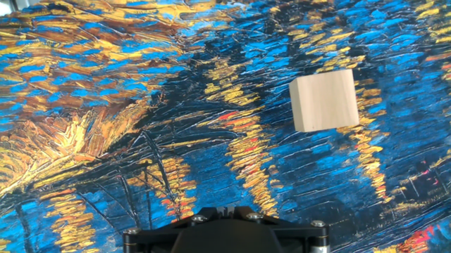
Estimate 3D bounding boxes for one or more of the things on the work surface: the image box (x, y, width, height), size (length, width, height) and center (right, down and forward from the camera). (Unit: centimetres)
wooden cube: [290, 70, 69, 62]; [6.3, 6.0, 5.9]; [10.9, -2.8, 37.0] cm

